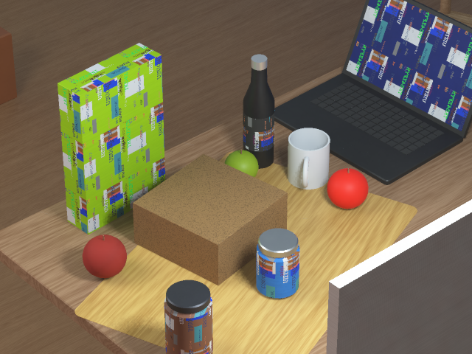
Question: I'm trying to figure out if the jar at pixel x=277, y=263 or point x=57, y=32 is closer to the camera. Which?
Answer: The jar at pixel x=277, y=263.

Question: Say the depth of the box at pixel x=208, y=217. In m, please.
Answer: 2.96 metres.

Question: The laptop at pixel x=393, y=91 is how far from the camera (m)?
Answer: 3.42 metres.

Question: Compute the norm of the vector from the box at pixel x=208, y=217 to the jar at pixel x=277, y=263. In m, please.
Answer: 0.17 metres.

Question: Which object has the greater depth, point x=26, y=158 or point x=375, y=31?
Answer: Point x=26, y=158.

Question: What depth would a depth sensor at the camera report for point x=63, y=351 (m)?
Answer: 3.94 metres.

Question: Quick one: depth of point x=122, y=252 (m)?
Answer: 2.94 metres.

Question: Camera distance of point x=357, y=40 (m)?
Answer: 3.48 metres.

